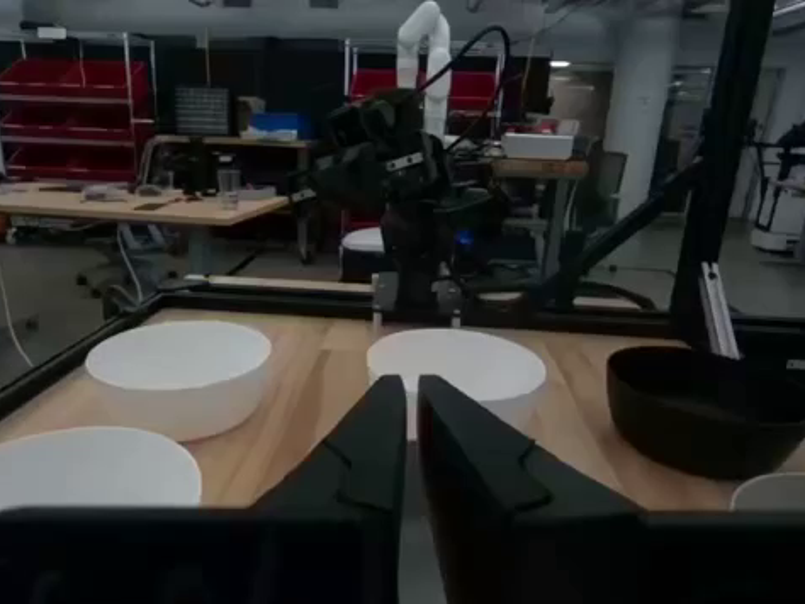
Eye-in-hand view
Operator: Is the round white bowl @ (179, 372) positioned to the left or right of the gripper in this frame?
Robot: left
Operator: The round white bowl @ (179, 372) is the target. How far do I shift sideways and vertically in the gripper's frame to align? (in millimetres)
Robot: 189 millimetres to the left and 174 millimetres down
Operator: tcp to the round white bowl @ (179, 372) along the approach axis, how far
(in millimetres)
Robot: 365 millimetres
